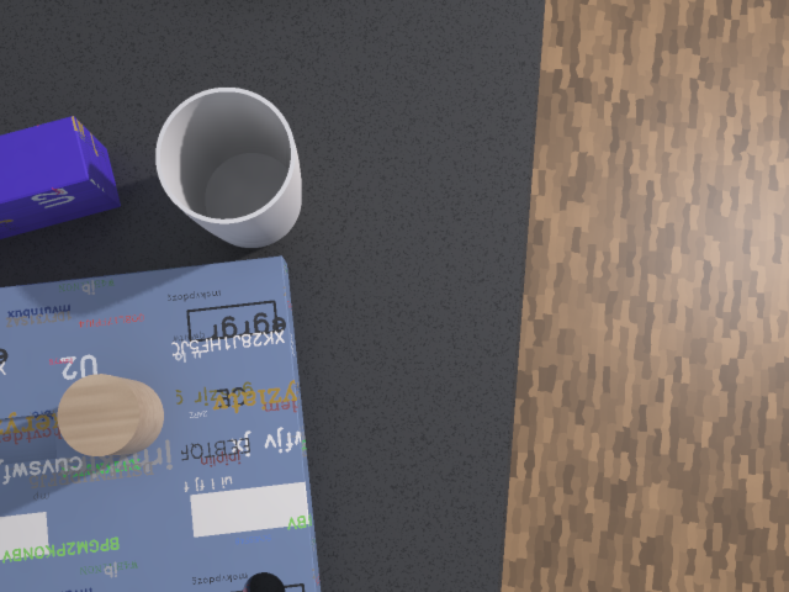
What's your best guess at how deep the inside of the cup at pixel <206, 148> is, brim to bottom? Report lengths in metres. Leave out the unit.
0.082
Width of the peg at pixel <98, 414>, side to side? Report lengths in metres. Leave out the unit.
0.034
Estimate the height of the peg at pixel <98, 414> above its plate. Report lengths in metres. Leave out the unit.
0.048
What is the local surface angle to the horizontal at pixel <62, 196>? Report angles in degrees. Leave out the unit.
90
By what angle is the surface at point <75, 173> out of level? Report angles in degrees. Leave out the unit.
1
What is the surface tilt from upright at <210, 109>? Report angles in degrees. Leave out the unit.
2
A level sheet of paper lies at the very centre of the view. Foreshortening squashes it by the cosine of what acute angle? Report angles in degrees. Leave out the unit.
7
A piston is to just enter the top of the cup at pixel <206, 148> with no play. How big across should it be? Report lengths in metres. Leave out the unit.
0.054
